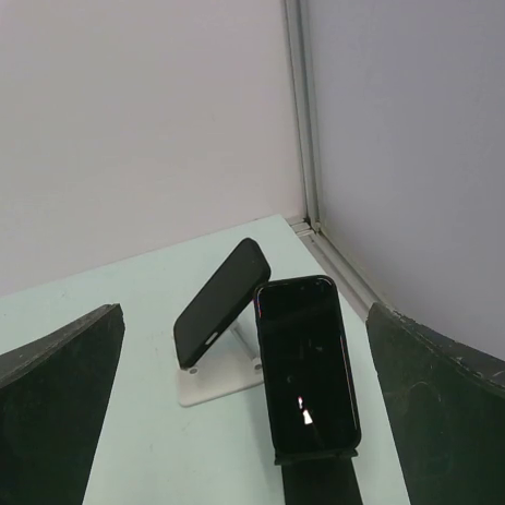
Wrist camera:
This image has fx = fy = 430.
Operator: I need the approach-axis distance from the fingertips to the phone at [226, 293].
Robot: Approx. 0.178 m
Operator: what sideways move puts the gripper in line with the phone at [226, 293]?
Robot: Left 0.020 m
